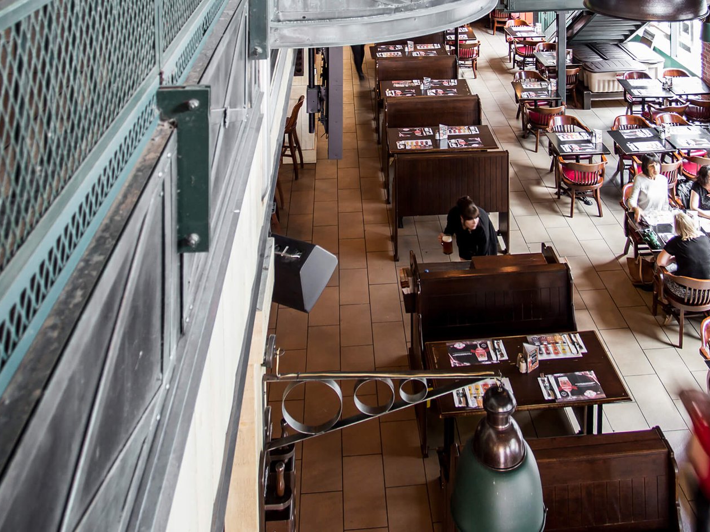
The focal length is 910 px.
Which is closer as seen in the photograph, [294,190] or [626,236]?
[626,236]

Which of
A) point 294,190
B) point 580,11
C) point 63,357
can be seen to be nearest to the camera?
point 63,357

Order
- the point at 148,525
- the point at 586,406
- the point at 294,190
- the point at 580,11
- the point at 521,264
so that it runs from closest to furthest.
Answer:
the point at 148,525, the point at 586,406, the point at 521,264, the point at 294,190, the point at 580,11

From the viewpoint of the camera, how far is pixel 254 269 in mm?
4478

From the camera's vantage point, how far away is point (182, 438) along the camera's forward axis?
1.65 metres

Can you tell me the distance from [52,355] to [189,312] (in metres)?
0.93

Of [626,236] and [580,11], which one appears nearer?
[626,236]

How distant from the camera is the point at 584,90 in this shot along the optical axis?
1598 cm

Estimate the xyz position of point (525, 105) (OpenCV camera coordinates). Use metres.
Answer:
(2.66, -2.51, 14.08)

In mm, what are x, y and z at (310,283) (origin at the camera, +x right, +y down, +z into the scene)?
(-305, 117, 6309)

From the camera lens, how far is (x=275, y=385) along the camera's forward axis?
7.75 meters

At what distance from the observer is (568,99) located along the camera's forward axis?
1643 cm

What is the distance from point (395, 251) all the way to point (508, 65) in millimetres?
10478

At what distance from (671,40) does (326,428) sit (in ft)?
50.8

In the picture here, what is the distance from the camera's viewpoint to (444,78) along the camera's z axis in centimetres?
1537

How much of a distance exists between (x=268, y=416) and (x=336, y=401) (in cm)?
235

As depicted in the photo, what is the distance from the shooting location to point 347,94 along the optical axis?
17.5 meters

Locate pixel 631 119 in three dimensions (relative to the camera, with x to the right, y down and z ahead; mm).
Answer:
(3817, -2028, 12378)

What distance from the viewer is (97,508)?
1.04m

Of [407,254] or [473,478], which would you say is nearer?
[473,478]

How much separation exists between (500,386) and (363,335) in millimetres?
5383

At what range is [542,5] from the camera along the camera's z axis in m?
11.8

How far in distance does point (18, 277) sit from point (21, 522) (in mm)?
214
